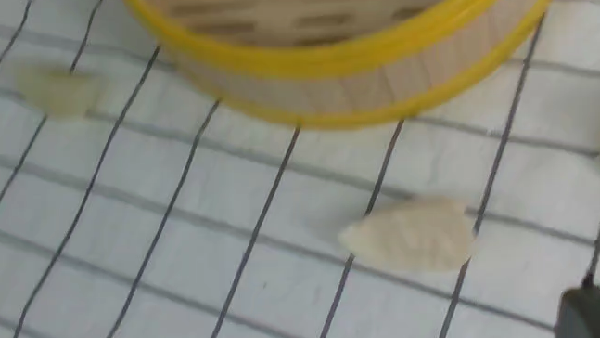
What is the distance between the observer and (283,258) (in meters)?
0.387

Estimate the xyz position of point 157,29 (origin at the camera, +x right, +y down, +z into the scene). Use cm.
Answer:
(-6.7, -6.5, 39.0)

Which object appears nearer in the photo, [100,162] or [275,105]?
[275,105]

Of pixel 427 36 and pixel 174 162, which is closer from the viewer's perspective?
pixel 427 36

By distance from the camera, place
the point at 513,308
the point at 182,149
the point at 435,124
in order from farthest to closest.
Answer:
1. the point at 182,149
2. the point at 435,124
3. the point at 513,308

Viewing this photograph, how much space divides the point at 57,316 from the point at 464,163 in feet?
0.684

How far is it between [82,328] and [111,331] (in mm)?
17

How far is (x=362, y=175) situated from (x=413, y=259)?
1.98 inches

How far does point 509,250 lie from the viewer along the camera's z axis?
0.357 m

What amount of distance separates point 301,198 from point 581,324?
29.9cm

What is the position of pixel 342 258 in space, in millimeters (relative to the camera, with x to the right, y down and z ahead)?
(19, 40, 379)

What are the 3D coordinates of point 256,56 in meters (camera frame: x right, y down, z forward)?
(-0.019, -0.049, 0.361)

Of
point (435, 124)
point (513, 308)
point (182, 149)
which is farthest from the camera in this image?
point (182, 149)

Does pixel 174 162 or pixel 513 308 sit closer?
pixel 513 308

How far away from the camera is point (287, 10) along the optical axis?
409 mm

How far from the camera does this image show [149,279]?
40.3cm

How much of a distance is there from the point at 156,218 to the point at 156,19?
0.098 meters

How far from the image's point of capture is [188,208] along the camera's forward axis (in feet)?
1.357

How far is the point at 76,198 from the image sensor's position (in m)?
0.437

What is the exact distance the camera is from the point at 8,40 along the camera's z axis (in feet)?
1.640

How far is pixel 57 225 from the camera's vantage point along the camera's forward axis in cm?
43.3

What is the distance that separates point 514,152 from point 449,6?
0.076 meters

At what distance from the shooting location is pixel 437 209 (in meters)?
0.349
